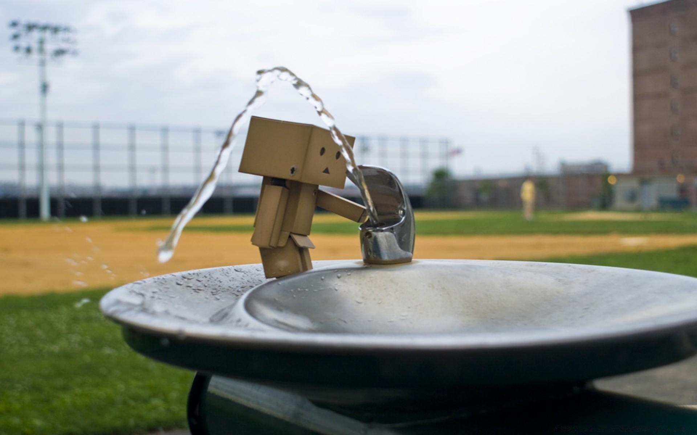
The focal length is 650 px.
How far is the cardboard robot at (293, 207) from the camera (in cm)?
106.1
